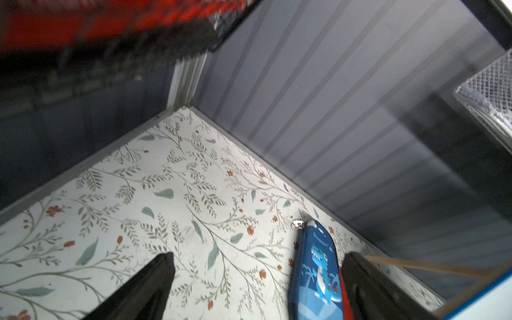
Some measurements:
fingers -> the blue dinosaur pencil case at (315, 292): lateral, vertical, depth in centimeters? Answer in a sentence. 10.7 centimeters to the right, 25.4 centimeters down and 12.3 centimeters forward to get there.
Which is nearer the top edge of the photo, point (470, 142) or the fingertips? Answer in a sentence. Point (470, 142) is closer to the top edge than the fingertips.
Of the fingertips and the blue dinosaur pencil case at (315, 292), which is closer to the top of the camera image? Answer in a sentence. The fingertips are closer to the top edge than the blue dinosaur pencil case at (315, 292).
